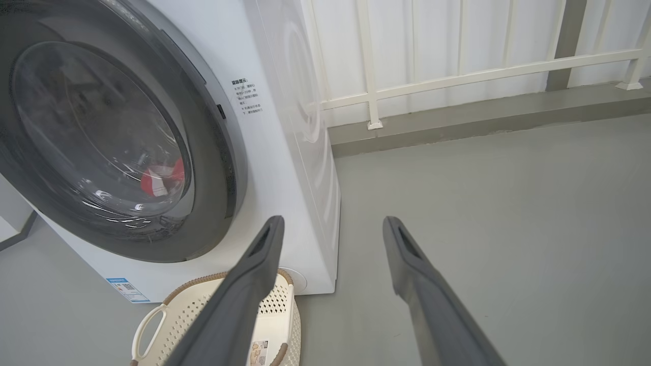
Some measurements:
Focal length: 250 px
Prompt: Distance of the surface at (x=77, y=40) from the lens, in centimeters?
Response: Estimated at 29.8 centimeters.

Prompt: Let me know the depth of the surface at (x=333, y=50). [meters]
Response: Roughly 1.069 meters.

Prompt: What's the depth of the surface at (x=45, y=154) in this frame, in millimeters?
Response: The camera is 430 millimeters from the surface at (x=45, y=154).

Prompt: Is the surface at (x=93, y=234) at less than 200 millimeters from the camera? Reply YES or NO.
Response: NO.

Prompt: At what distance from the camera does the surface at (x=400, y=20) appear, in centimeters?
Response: 100.0 centimeters from the camera.

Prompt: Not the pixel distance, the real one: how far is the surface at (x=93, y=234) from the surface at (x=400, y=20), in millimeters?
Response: Just about 1197 millimeters.

